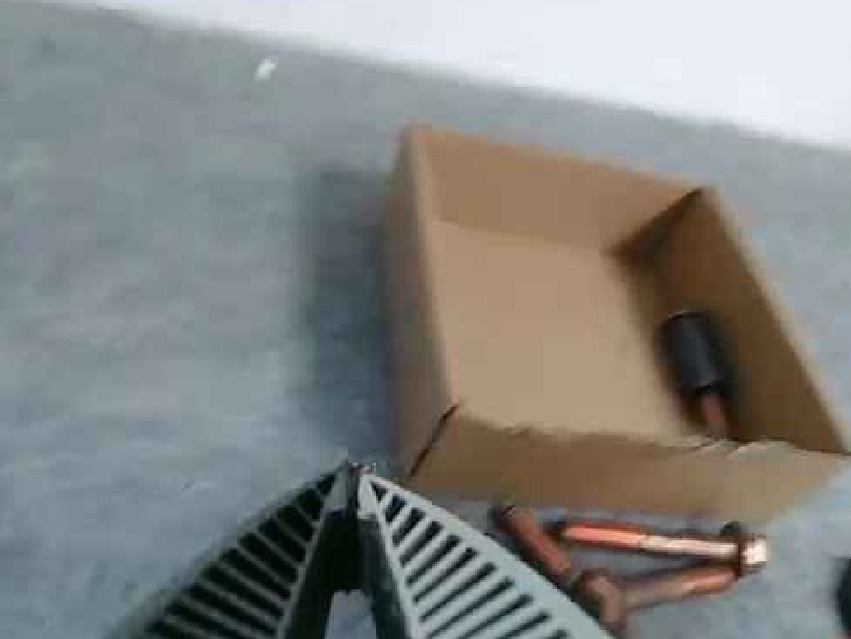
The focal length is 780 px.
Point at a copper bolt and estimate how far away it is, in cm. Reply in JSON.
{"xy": [735, 547], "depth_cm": 28.2}
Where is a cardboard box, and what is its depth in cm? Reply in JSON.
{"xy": [540, 265], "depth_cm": 37.8}
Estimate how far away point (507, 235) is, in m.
0.385
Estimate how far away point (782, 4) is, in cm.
48.3
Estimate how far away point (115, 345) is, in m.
0.286
